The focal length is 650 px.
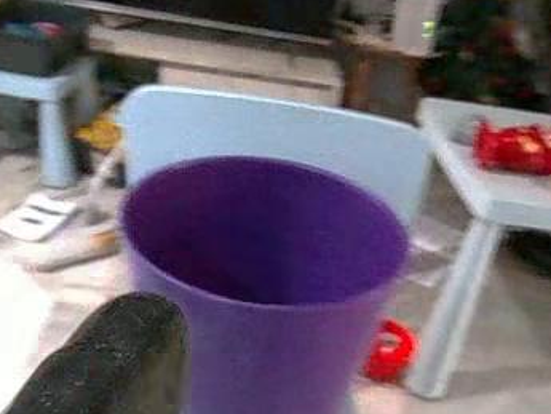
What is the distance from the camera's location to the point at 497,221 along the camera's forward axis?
1.06 metres

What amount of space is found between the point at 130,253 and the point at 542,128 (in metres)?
0.86

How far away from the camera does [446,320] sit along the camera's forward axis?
1150mm

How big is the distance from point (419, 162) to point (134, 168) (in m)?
0.35

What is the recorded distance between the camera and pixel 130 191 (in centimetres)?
65.0

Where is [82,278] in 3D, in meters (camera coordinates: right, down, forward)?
(-0.420, 0.160, 1.465)

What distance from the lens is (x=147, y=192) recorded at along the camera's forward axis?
2.215 feet

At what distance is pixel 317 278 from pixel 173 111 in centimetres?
26.0

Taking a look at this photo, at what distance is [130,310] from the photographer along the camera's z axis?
3.50 inches

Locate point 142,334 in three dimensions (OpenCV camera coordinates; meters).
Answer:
(-0.016, 0.016, 0.082)

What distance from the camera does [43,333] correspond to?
1295 millimetres

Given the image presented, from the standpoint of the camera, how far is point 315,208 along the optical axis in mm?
764

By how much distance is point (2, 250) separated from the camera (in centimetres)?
152.5

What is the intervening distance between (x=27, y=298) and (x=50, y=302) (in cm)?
4.6

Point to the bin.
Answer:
(262,312)
